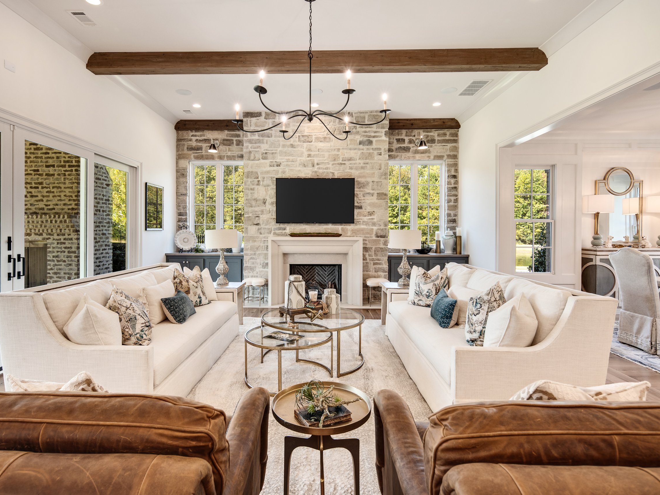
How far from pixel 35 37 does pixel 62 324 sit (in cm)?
281

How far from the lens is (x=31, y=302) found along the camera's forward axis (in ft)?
6.27

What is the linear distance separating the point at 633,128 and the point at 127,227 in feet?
24.3

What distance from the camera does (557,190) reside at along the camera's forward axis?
521cm

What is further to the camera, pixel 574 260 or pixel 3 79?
pixel 574 260

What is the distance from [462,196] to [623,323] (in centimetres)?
299

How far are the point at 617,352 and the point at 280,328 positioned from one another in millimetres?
3300

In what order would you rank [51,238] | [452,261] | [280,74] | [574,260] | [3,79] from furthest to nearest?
[452,261] → [574,260] → [280,74] → [51,238] → [3,79]

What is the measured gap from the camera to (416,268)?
147 inches

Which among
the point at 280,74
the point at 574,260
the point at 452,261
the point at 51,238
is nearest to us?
the point at 51,238

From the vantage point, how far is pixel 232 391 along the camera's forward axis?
8.32ft

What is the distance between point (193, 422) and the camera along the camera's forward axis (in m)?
0.69

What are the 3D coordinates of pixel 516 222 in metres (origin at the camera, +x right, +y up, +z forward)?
(2.68, 0.36, 5.27)

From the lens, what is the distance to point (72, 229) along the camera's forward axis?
3.76m

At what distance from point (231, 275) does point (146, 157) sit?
224cm

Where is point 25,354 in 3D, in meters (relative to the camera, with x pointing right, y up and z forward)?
(-1.69, -0.60, 1.93)

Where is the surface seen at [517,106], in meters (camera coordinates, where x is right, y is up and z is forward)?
(2.25, 1.70, 4.39)

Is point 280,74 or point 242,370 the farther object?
point 280,74

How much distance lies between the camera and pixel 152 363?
1969 mm

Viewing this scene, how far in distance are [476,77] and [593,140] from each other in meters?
2.39

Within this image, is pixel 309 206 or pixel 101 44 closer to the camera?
pixel 101 44

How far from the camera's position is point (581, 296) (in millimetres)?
2099

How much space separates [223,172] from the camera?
6426 mm
